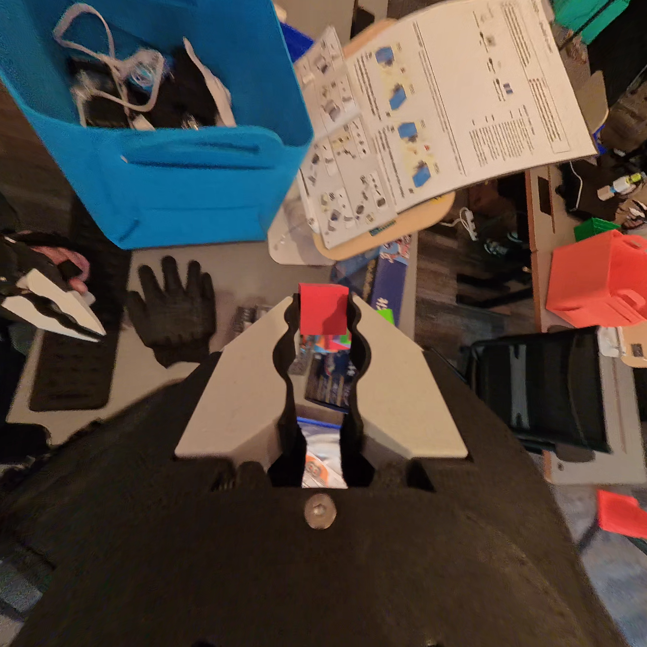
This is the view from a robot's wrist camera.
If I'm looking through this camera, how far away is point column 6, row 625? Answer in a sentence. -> Relative to the camera, point column 6, row 625 sits at a depth of 461 millimeters.
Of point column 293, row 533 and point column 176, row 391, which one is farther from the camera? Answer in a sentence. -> Out of point column 176, row 391 and point column 293, row 533, the one further from the camera is point column 176, row 391.
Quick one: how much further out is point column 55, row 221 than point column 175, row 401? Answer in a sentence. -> The distance from the camera to point column 55, row 221 exceeds that to point column 175, row 401 by 1332 millimeters.
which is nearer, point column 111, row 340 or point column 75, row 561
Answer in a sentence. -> Checking point column 111, row 340 against point column 75, row 561, the one with less depth is point column 75, row 561.
